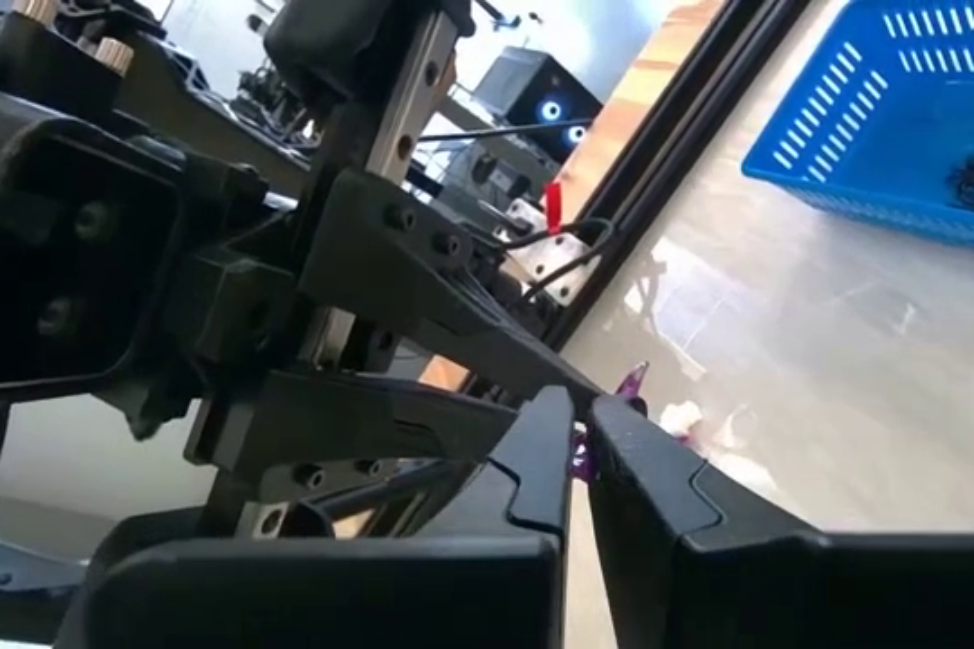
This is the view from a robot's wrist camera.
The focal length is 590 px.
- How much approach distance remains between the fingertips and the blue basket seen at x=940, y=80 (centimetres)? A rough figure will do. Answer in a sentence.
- The axial distance from the jaws to the blue basket seen at x=940, y=80 is 24 cm.
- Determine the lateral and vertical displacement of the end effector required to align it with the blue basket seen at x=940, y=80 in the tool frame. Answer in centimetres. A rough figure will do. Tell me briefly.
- Go 21 cm right and 7 cm up.
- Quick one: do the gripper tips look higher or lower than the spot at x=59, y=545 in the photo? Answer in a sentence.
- The gripper tips are higher in the photo.
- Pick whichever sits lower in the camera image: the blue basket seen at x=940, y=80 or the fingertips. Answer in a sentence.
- The fingertips are lower in the camera image.
